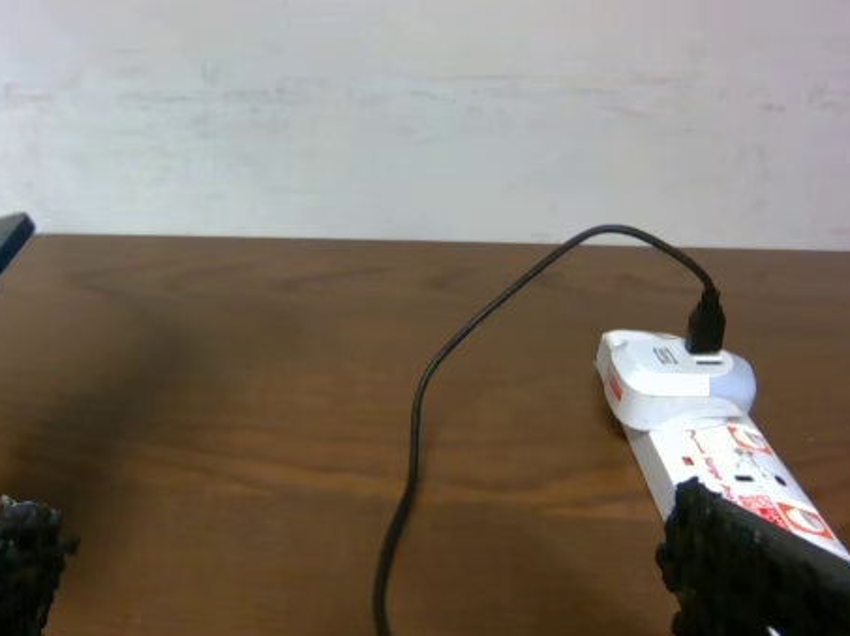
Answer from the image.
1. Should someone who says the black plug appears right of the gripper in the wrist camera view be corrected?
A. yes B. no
B. no
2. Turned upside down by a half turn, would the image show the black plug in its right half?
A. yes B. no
B. no
